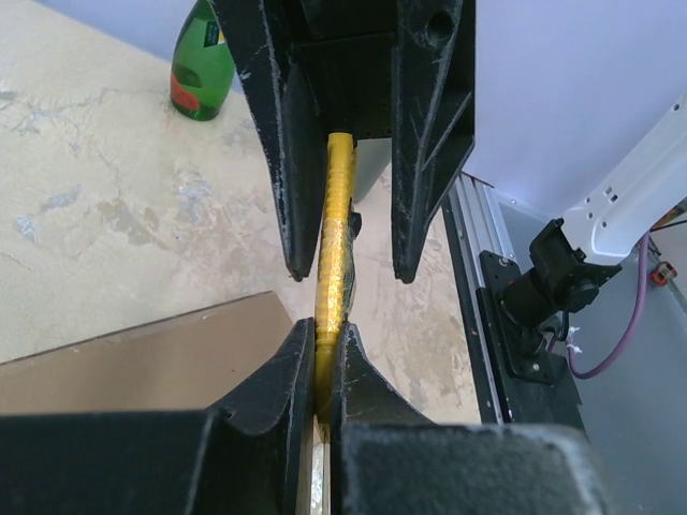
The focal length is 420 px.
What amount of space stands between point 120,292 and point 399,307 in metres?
0.29

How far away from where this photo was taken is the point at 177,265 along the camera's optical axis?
1.251 feet

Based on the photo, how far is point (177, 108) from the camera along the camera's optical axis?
507mm

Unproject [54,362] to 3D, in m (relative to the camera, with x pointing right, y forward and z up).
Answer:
(-0.186, 0.259, -0.064)

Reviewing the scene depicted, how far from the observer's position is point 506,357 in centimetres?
50.3

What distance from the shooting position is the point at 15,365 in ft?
0.82

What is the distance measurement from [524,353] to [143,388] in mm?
430

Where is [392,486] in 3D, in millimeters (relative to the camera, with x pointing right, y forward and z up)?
(3, 30, -16)

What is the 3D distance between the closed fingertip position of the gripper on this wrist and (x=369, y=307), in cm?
31.7

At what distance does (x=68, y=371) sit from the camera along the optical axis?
260 millimetres

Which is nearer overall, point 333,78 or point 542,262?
point 333,78

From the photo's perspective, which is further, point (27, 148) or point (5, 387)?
point (27, 148)

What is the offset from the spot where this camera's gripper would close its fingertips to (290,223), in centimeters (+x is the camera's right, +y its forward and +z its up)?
(-1.3, 0.1, 3.8)

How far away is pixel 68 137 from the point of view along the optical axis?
41.0 centimetres

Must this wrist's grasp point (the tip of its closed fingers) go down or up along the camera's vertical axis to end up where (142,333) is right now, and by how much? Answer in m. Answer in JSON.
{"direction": "down", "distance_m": 0.027}

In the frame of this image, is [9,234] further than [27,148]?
No

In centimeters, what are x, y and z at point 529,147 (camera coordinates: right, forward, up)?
(30.8, 71.4, 19.5)

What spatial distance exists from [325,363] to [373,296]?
0.37 metres

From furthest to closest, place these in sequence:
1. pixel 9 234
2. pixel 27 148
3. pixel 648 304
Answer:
pixel 648 304
pixel 27 148
pixel 9 234

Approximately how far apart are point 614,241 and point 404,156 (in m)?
0.38

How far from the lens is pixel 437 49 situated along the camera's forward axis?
0.417ft

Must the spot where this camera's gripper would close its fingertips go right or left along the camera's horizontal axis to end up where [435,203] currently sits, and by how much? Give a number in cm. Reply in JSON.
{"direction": "right", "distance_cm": 4.1}

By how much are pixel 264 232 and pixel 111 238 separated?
14.9cm

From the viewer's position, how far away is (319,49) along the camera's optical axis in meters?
0.16

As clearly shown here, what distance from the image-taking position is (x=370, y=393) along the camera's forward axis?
84mm

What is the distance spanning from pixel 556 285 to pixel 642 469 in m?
0.25

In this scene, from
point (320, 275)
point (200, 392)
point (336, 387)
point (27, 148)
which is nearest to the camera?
point (336, 387)
